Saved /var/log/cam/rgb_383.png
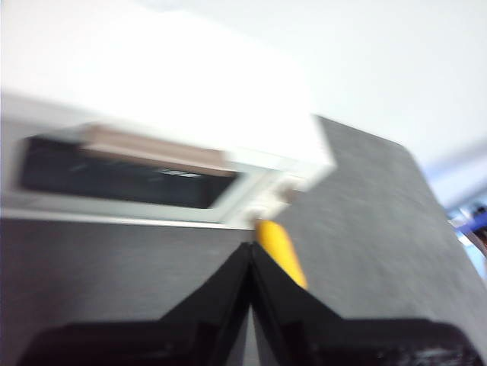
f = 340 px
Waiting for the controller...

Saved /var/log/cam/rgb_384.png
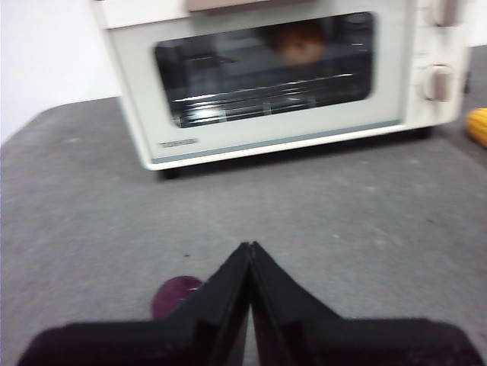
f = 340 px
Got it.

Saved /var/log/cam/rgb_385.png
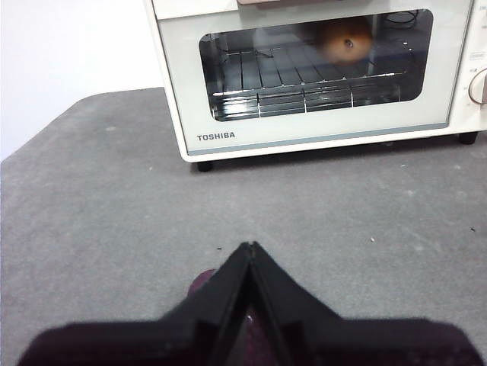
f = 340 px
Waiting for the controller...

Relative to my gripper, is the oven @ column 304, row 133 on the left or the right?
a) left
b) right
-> b
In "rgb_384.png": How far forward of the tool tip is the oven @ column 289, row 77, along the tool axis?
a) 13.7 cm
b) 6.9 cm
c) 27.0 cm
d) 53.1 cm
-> c
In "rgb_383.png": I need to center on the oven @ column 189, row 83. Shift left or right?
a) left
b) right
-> a
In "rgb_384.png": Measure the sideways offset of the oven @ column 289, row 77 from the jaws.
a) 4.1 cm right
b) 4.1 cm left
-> a
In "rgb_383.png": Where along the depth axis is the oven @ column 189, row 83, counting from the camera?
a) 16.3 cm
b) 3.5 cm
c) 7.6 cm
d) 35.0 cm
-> d
